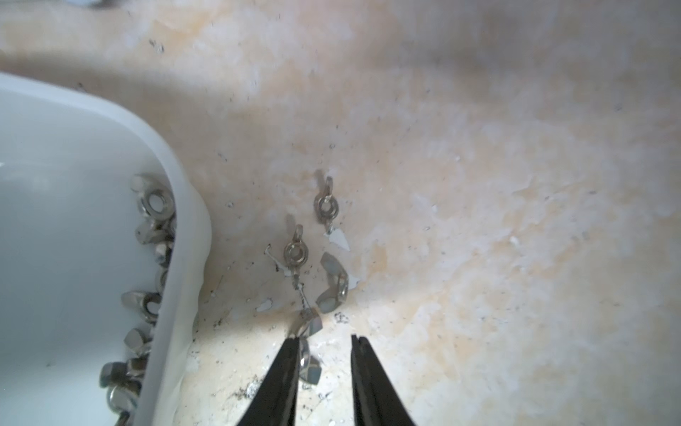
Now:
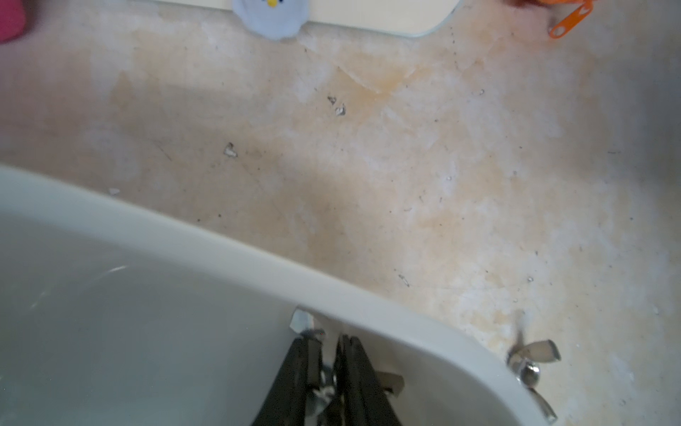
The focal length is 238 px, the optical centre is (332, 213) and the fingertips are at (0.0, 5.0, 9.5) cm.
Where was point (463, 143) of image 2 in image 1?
[264, 56]
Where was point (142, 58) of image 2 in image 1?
[10, 38]
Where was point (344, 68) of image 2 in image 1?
[160, 20]
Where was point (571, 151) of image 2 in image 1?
[364, 48]
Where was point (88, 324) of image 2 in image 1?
out of view
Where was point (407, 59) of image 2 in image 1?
[210, 5]
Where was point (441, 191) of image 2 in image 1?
[248, 92]
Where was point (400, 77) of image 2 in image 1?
[206, 18]
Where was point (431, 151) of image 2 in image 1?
[237, 66]
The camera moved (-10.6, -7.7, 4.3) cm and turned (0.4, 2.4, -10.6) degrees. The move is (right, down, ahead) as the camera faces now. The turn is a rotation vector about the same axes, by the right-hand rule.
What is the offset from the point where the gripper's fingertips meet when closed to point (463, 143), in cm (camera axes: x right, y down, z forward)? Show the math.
In image 1: (264, 56)
Lens distortion: small
Without the rotation = (264, 56) rotated by (-0.4, -2.4, 10.6) degrees = (284, 46)
Parallax in x = 284 - 463 = -179 px
Pixels from centre = 284 - 332 = -48 px
Depth = (focal length × move right - pixels from centre × move ahead) / parallax = (238 × (-10.6) - (-48) × 4.3) / (-179) = (-2522.8 - (-206.4)) / (-179) = -2316.4 / (-179) = 12.9 cm
Right of the camera ≈ 7.1 cm
Down from the camera ≈ -3.5 cm
Offset = (right, down, depth) - fingertips = (7.1, -3.5, 12.9) - (0.0, 5.0, 9.5) = (7.1, -8.5, 3.4) cm
Between the fingers? no
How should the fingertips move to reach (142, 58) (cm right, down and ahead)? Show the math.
In image 1: (10, 38)
Lens distortion: small
Without the rotation = (10, 38) rotated by (-0.4, -2.4, 10.6) degrees = (23, -29)
Parallax in x = 23 - 142 = -119 px
Pixels from centre = 23 - 332 = -309 px
Depth = (focal length × move right - pixels from centre × move ahead) / parallax = (238 × (-10.6) - (-309) × 4.3) / (-119) = (-2522.8 - (-1328.7)) / (-119) = -1194.1 / (-119) = 10.0 cm
Right of the camera ≈ -8.0 cm
Down from the camera ≈ -6.1 cm
Offset = (right, down, depth) - fingertips = (-8.0, -6.1, 10.0) - (0.0, 5.0, 9.5) = (-8.0, -11.1, 0.5) cm
Between the fingers? no
